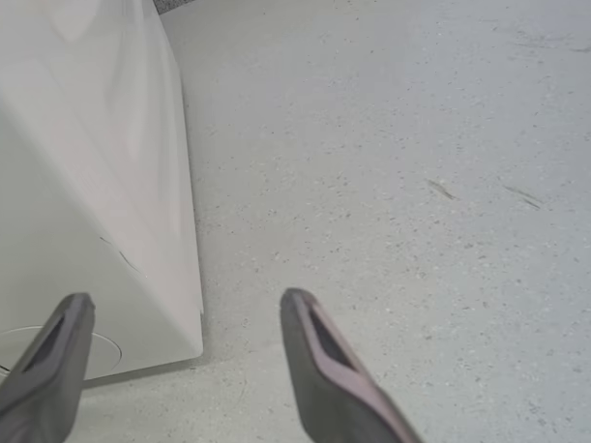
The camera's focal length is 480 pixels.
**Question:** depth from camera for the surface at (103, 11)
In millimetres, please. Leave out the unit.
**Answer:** 366

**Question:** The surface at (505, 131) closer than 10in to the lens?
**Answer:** no

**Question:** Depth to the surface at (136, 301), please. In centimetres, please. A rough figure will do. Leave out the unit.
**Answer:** 31

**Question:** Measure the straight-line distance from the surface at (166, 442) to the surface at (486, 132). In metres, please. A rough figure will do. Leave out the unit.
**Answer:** 0.43

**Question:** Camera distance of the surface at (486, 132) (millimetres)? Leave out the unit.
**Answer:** 535

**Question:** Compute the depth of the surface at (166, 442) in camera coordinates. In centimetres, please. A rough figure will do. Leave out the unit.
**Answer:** 39

